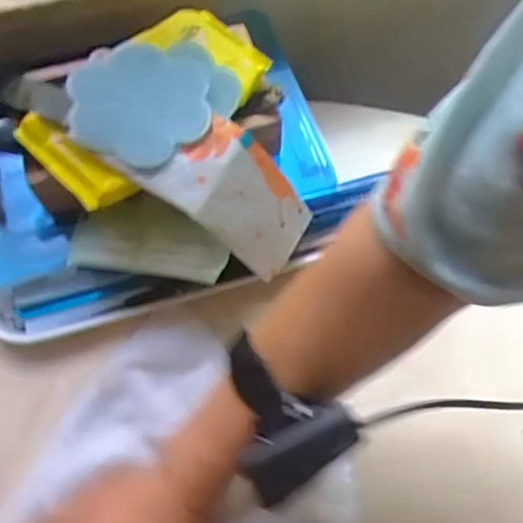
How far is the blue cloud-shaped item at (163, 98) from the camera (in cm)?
42.4
